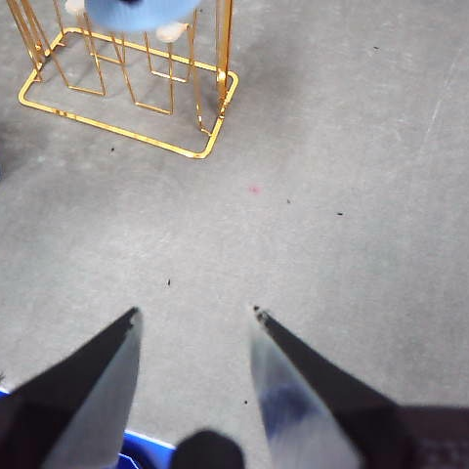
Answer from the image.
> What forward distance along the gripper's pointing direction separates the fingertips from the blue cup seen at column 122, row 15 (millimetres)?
Roughly 176 millimetres ahead of the tips.
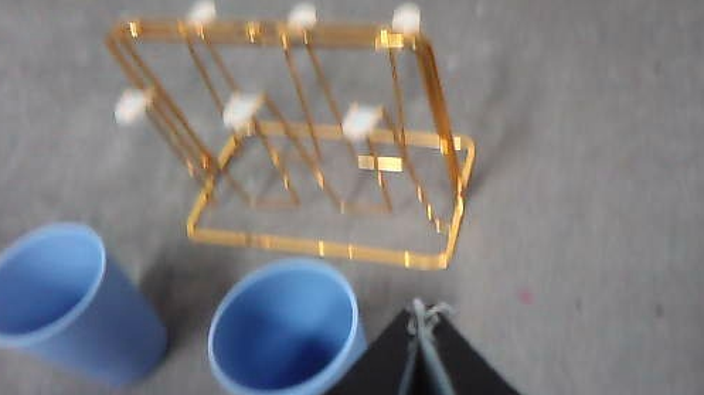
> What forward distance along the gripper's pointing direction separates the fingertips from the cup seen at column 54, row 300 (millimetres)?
Roughly 264 millimetres ahead of the tips.
